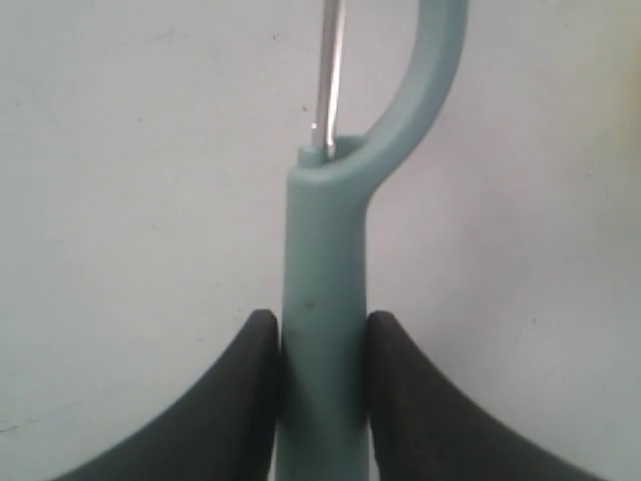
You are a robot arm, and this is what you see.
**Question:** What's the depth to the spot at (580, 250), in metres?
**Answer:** Roughly 0.168 metres

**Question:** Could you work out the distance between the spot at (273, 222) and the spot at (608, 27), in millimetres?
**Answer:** Roughly 112 millimetres

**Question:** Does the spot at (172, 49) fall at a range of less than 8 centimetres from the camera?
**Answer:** No

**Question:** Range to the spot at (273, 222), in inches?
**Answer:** Roughly 5.8 inches

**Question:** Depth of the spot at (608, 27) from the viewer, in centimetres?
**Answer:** Roughly 14.3 centimetres

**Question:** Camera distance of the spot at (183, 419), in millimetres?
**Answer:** Roughly 75 millimetres

